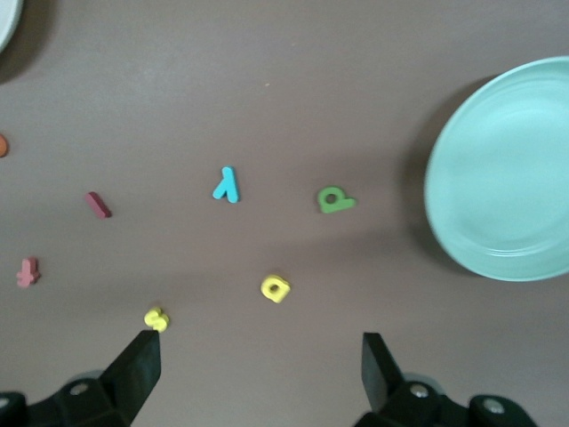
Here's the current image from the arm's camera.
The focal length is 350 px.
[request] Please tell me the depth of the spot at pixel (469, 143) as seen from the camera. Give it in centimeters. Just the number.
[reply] 31.2
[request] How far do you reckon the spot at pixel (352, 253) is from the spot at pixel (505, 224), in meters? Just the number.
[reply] 0.151
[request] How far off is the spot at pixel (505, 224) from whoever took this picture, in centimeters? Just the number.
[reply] 33.4
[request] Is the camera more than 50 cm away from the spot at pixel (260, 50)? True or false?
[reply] false
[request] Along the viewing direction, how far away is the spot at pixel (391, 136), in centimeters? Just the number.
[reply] 31.6
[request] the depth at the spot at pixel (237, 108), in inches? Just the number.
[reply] 12.3
